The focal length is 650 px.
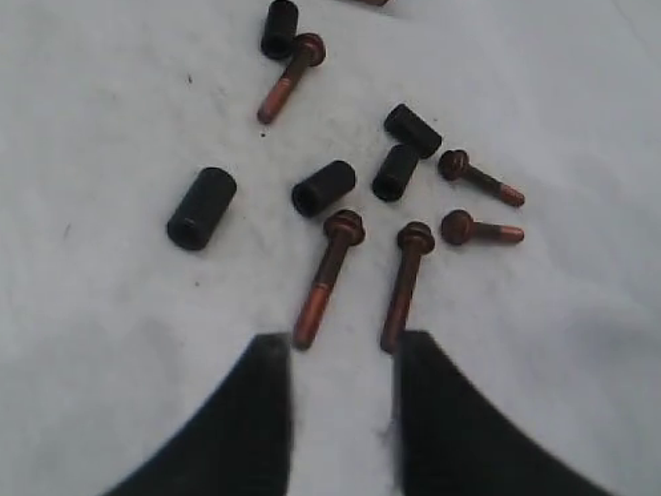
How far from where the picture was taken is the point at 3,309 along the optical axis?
0.212 meters

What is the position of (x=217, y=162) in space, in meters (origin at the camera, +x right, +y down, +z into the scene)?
(-0.051, -0.039, 0.295)

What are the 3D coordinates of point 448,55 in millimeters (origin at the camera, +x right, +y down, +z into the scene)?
(88, -144, 482)

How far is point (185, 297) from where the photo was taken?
0.830 feet

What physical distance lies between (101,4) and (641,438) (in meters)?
0.371

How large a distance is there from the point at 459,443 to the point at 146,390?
6.59 inches

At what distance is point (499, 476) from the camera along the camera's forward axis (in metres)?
0.074

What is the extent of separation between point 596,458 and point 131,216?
0.879 feet

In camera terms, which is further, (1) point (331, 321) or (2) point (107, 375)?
(1) point (331, 321)

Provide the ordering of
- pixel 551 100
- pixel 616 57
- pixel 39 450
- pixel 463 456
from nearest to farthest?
1. pixel 463 456
2. pixel 39 450
3. pixel 551 100
4. pixel 616 57

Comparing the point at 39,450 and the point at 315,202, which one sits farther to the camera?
the point at 315,202

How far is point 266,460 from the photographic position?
0.092 meters

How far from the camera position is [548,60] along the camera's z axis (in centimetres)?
59.2

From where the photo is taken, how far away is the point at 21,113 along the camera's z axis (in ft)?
0.813

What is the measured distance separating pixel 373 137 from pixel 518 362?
147mm

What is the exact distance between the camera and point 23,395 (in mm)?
205

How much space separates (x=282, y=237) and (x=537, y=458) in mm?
225

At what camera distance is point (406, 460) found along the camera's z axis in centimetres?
10.9

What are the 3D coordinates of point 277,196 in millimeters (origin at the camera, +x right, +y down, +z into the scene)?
(-25, -24, 307)

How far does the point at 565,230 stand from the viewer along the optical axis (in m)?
0.456

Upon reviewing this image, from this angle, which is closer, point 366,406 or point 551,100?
point 366,406

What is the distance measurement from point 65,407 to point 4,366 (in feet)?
0.073

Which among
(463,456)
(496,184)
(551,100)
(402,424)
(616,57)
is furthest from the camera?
(616,57)
